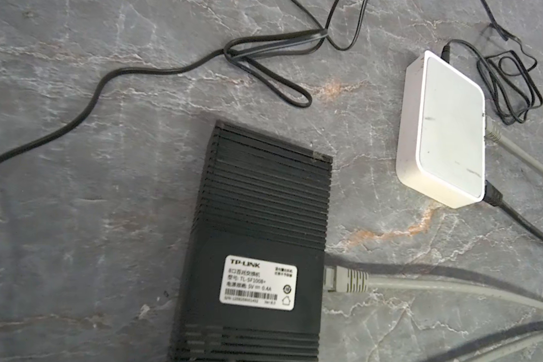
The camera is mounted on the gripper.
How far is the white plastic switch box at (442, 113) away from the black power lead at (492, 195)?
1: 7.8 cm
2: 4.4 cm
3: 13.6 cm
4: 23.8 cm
1
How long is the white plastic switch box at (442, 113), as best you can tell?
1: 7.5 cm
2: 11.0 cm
2
